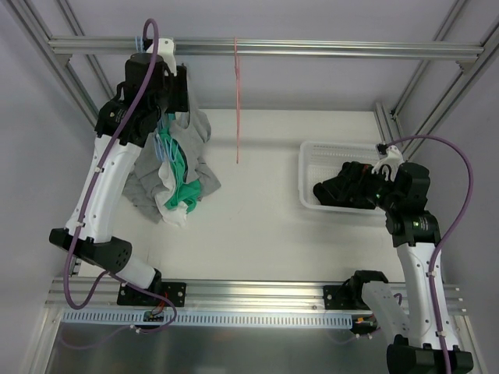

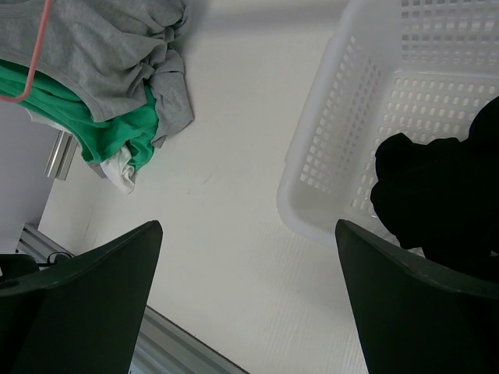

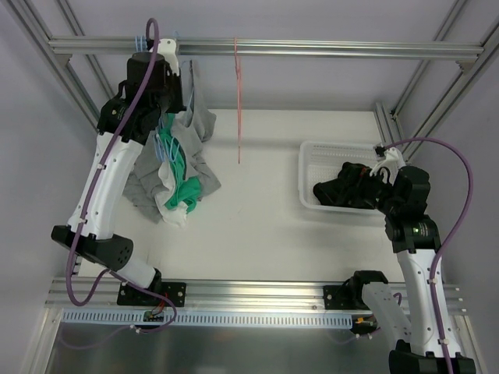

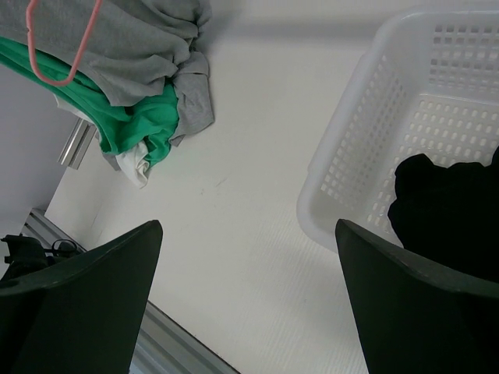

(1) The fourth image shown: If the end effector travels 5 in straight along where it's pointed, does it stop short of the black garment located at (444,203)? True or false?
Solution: false
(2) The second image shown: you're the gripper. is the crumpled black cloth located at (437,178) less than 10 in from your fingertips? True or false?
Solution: true
